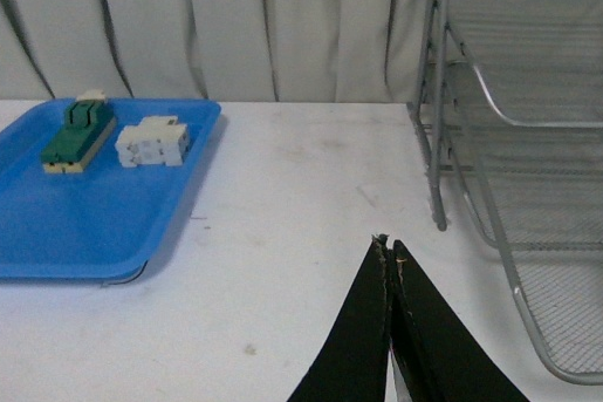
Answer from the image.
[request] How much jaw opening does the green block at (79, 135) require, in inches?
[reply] I'd say 2.2 in.
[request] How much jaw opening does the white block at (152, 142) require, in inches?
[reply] I'd say 3.3 in.
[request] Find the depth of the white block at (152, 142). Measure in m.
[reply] Approximately 0.550 m.
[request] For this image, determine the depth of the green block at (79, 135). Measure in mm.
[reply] Its depth is about 572 mm.
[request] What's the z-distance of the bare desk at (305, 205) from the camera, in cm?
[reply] Estimated at 50.8 cm.
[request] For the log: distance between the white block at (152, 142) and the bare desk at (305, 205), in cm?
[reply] Estimated: 20.0 cm.
